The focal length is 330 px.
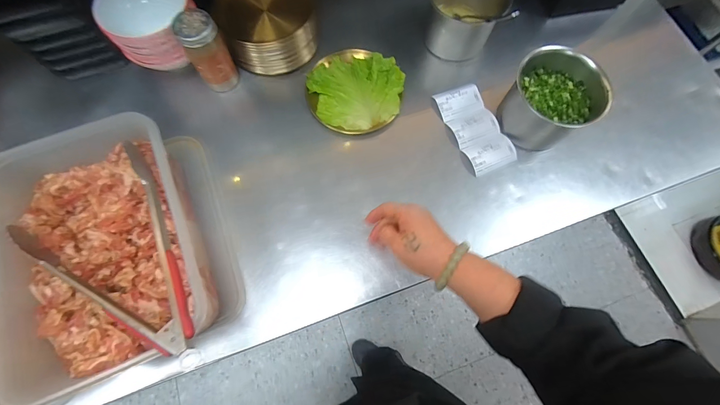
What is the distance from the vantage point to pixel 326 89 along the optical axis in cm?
56.5

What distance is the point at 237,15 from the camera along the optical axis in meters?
0.548

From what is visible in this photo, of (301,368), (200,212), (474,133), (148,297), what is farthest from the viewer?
(301,368)

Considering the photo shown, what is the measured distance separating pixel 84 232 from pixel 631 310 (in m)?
1.665

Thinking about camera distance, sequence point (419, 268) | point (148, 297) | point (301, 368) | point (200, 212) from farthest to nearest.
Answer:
point (301, 368) > point (200, 212) > point (148, 297) > point (419, 268)

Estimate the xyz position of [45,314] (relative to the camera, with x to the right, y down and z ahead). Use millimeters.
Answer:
(-369, 131, 384)

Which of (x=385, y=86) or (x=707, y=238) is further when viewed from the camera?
(x=707, y=238)

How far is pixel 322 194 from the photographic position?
0.512 metres

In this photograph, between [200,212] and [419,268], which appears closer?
[419,268]

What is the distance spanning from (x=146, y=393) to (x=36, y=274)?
978 millimetres

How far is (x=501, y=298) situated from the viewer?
30.7 cm

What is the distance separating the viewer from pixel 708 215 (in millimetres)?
1314

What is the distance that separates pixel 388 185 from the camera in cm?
53.1

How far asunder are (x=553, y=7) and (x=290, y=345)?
1227mm

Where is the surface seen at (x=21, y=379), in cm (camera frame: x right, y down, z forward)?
(-36.4, 19.0, 35.2)

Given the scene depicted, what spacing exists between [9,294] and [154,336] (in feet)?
0.641

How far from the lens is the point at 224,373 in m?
1.149

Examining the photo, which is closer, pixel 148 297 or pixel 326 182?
pixel 148 297

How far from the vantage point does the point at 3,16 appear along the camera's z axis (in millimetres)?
440

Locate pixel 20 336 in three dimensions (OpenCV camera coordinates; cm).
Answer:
(-37.8, 14.9, 36.5)

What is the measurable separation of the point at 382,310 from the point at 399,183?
32.16 inches

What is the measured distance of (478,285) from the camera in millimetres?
316

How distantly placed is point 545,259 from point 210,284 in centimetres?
128.5
